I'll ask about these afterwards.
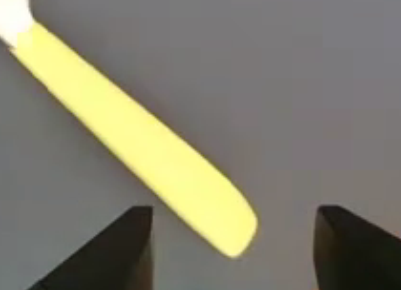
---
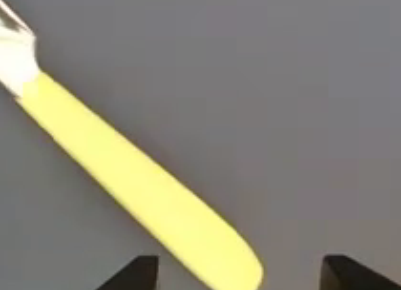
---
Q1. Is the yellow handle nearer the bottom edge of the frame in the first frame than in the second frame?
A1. No

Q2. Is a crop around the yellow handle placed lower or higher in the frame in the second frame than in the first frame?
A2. Lower

